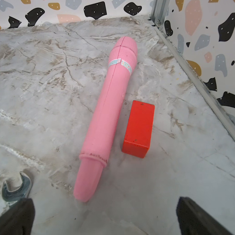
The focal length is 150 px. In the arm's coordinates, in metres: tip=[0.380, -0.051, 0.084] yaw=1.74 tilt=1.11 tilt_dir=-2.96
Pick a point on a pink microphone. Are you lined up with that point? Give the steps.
Pink microphone: at (108, 115)
Going straight down, the gripper lands at: (107, 218)
Gap right in the image ~ 0.001 m
Gap up in the image ~ 0.092 m
Image right, in the arm's axes = (cos(yaw), sin(yaw)) = (cos(1.74), sin(1.74)) = (-0.168, 0.986)
Image up, in the arm's axes = (-sin(yaw), cos(yaw)) = (-0.986, -0.168)
Move = gap right * image right + gap up * image up = 0.001 * (-0.168, 0.986) + 0.092 * (-0.986, -0.168) = (-0.091, -0.014) m
Goal = tip + move = (0.380, -0.051) + (-0.091, -0.014) = (0.289, -0.065) m
Length of the move = sqrt((-0.091)**2 + (-0.014)**2) = 0.092 m
Lined up (within 0.02 m)? 0.092 >= 0.02, so no
